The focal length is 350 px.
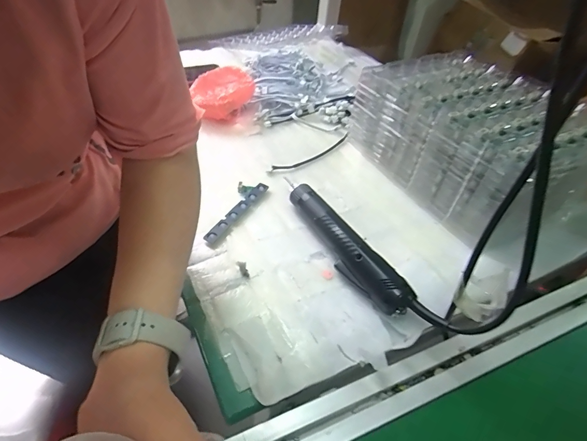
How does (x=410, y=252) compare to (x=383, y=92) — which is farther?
(x=383, y=92)

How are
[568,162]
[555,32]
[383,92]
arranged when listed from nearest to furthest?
[568,162] < [383,92] < [555,32]

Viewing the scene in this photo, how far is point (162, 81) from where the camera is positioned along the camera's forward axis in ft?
0.79

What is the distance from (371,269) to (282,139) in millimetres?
297

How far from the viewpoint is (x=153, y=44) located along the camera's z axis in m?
0.23

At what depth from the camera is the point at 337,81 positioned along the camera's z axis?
76.0 centimetres

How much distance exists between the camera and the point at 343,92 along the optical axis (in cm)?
73.6

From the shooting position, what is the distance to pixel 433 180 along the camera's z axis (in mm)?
493

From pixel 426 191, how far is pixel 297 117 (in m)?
0.26

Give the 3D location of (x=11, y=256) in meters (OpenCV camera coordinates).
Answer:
(-0.290, 0.037, 0.338)

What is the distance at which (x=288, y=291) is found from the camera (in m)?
0.39

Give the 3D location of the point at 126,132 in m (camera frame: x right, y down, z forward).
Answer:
(-0.132, -0.069, 0.268)

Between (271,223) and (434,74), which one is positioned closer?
(271,223)

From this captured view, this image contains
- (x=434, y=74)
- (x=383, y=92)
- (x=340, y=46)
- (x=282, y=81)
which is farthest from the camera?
(x=340, y=46)

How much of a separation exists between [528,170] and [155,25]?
257 millimetres

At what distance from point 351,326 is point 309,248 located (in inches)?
4.43

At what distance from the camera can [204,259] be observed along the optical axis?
42.3 centimetres

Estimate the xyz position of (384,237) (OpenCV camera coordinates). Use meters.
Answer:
(0.114, 0.022, 0.468)

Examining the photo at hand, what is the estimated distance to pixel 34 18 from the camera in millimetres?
154

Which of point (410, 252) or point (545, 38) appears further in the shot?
point (545, 38)

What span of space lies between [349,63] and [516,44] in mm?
1796

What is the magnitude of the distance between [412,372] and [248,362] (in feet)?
0.52

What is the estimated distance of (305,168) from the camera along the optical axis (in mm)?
540
